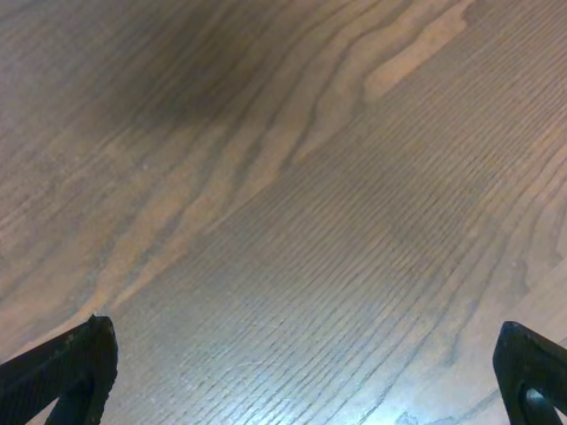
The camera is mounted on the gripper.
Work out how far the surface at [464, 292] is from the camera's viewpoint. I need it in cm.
26.6cm or so.
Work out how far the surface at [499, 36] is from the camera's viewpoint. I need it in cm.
28.2cm or so.
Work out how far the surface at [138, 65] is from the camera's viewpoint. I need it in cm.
26.8cm or so.
